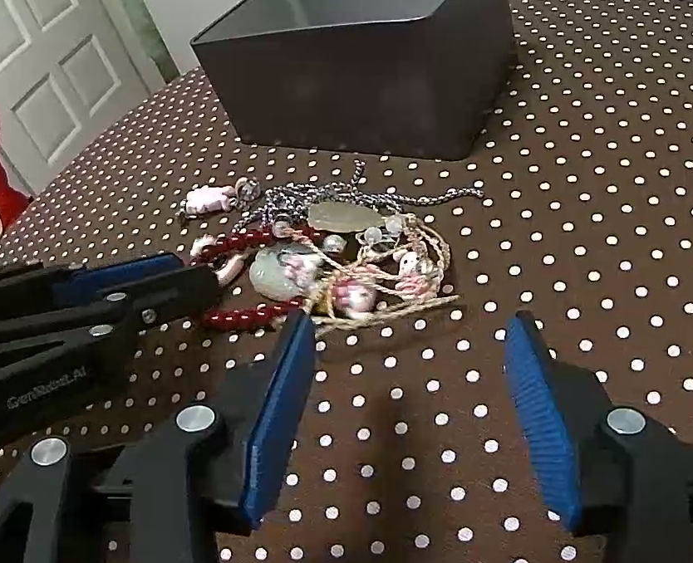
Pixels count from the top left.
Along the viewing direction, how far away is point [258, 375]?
97 mm
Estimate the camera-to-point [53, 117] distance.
1657 mm
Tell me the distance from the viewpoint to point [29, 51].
1503 mm
